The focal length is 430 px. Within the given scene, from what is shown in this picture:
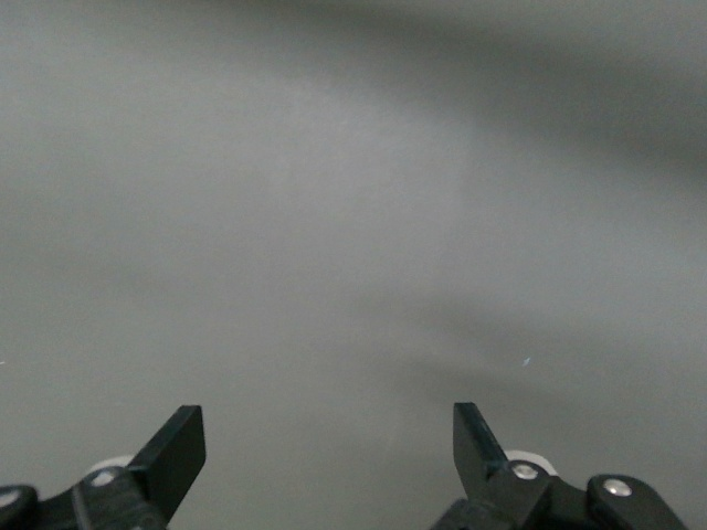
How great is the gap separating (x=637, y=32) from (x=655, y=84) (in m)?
0.057

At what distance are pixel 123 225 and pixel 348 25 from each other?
37.5 centimetres

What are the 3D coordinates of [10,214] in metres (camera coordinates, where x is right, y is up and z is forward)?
(-0.469, 0.075, 0.575)

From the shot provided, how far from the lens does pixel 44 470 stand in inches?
24.89

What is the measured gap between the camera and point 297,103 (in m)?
0.502

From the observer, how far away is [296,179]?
0.516 m

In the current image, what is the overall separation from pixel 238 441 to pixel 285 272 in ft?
0.807

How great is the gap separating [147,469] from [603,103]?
0.527m

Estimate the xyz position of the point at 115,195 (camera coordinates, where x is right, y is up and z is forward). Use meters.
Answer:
(-0.313, 0.096, 0.551)

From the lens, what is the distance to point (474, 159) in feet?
1.591

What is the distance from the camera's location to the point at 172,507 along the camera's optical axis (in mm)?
124

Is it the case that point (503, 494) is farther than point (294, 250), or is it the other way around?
point (294, 250)

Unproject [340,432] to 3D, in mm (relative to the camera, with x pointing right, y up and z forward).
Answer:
(-21, -212, 557)

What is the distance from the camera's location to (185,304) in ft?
1.838

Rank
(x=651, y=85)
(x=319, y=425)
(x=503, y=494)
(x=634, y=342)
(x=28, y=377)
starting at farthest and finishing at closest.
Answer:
(x=28, y=377)
(x=319, y=425)
(x=634, y=342)
(x=651, y=85)
(x=503, y=494)

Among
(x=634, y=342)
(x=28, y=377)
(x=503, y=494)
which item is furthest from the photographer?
(x=28, y=377)

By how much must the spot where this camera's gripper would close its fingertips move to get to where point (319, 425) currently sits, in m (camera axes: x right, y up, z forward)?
(-0.038, -0.142, 0.396)

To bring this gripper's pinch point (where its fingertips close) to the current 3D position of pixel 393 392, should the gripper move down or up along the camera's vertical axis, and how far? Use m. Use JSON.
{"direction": "down", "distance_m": 0.093}

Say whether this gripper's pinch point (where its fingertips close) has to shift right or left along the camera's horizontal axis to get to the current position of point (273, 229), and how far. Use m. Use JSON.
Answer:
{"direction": "left", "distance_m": 0.093}

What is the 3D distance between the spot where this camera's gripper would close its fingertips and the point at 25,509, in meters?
0.094

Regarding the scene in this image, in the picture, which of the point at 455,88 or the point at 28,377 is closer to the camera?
the point at 455,88

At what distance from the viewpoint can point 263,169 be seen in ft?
1.704

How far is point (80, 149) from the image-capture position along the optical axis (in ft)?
1.796

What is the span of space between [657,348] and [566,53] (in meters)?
0.347

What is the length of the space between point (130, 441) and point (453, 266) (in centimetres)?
51.1

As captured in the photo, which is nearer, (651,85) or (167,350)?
(651,85)

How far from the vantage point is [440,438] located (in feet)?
1.772
